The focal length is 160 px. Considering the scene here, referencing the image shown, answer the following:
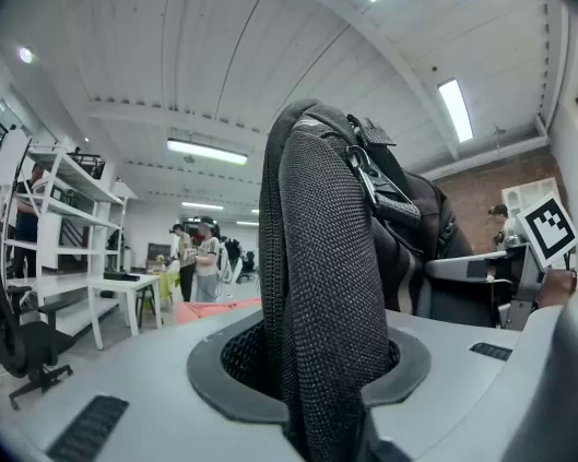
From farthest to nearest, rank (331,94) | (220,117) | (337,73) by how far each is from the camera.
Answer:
(220,117) > (331,94) > (337,73)

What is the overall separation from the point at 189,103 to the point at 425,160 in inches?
168.19

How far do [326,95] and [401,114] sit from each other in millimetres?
1103

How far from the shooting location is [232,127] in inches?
84.59

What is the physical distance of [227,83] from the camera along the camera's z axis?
4.673 feet

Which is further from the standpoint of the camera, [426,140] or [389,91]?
[426,140]

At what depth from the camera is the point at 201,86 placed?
142.1cm

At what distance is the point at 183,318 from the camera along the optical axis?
719mm

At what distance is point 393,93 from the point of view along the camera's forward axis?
1.366m

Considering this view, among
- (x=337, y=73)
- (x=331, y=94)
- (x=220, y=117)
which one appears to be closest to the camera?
(x=337, y=73)

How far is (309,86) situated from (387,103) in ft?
3.343

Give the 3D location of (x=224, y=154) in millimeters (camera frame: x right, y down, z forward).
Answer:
(-1001, -1155, 2310)

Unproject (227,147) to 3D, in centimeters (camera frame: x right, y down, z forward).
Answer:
(-111.8, -147.4, 269.1)

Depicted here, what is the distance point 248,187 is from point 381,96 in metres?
3.827

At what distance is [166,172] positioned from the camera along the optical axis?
348.5 cm

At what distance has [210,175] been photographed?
376.4 cm

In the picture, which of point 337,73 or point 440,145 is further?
point 440,145

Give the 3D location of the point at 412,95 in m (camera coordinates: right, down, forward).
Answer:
(1.473, -1.638, 1.310)

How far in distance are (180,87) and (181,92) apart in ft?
0.225

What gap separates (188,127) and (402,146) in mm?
3492

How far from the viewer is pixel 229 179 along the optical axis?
402.5cm

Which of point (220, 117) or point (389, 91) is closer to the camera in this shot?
point (389, 91)

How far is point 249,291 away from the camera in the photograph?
4.583 meters
